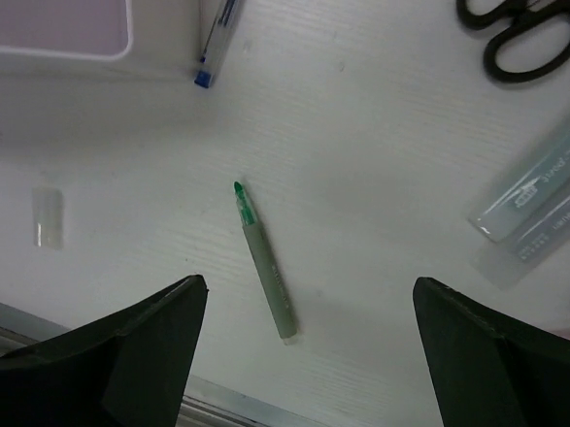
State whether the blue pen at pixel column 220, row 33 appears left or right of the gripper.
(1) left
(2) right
(1) left
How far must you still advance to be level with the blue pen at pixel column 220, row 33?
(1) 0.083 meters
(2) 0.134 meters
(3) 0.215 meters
(2) 0.134 meters
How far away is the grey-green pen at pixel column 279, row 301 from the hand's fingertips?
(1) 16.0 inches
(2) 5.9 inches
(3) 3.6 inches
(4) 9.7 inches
(3) 3.6 inches
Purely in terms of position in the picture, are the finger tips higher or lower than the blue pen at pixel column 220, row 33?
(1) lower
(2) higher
(1) lower
